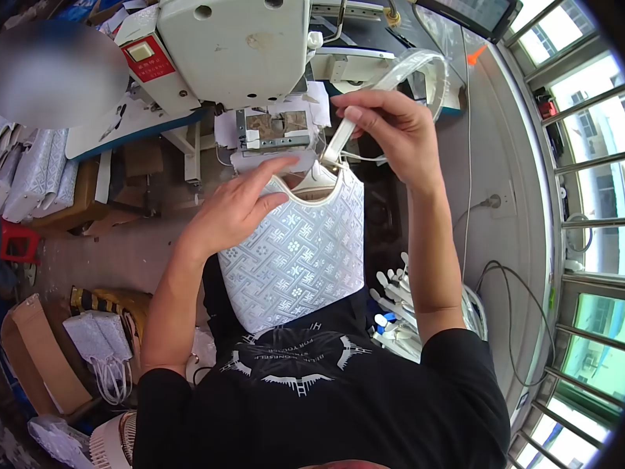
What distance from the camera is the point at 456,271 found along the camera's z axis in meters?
0.31

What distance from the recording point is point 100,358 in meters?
0.72

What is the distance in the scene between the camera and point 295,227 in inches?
14.13

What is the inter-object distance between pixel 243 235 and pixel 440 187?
0.24 m

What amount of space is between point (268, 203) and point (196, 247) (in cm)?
10.5

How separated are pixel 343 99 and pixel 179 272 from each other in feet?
0.88

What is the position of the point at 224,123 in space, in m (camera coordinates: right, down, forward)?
(-0.133, -0.173, 0.329)

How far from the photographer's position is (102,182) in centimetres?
56.5

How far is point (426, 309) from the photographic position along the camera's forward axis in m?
0.34

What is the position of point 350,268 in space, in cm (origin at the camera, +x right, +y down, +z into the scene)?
(7.5, 6.6, 47.4)

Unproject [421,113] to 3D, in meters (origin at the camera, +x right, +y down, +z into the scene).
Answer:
(0.111, -0.120, 0.203)

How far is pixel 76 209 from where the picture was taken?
0.49 meters

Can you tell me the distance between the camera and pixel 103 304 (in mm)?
801

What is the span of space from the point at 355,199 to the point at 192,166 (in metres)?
0.85

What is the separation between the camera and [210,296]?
54.7 centimetres

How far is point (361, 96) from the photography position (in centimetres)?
20.4

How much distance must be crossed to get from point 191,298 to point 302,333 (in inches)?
7.17
